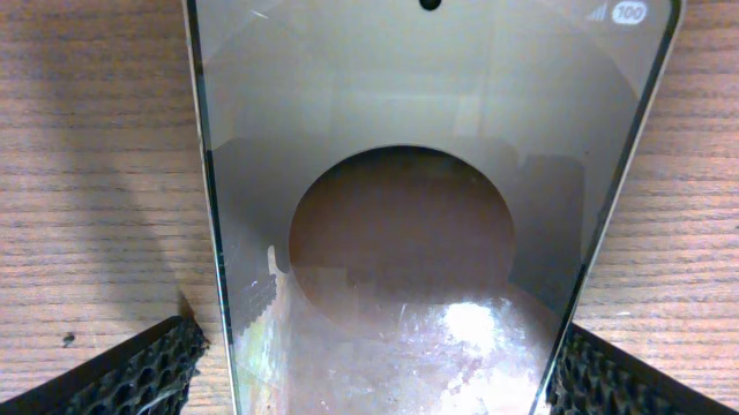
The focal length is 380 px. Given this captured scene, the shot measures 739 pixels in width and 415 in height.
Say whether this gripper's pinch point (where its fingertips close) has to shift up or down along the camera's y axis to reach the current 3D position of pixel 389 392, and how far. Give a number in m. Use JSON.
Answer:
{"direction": "down", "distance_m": 0.019}

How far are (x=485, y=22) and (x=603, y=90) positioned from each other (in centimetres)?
2.8

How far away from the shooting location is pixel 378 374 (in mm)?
104

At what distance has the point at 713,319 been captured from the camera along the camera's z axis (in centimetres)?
10.0

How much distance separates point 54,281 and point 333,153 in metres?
0.077

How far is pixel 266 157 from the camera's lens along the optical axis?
79 mm

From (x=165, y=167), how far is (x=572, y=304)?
0.103 metres

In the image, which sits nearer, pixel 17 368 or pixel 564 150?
pixel 564 150

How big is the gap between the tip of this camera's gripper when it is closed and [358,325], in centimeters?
0.5

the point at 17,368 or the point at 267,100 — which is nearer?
the point at 267,100

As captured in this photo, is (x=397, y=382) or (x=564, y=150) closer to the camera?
(x=564, y=150)

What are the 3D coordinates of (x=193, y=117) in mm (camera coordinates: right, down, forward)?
(-36, -19, 76)

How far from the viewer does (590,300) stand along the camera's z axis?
96 mm

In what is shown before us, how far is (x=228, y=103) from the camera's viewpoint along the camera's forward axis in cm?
7.5

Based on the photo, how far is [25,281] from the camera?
9.1cm

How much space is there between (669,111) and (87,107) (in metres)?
0.119

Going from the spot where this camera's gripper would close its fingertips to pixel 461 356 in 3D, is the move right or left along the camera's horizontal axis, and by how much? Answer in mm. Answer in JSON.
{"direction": "right", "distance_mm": 25}

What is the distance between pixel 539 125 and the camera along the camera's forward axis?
7.7 centimetres

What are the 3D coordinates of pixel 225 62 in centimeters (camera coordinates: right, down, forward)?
(-2.8, -2.8, 7.2)

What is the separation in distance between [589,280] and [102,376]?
0.107m

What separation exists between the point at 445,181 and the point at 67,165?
8.1 centimetres

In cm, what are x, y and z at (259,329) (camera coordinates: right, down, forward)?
(-3.0, 3.2, 9.8)

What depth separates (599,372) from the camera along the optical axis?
0.077 metres

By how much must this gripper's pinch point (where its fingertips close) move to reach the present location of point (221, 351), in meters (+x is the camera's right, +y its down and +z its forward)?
(-0.040, 0.005, 0.006)

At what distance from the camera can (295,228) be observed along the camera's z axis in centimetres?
8.6
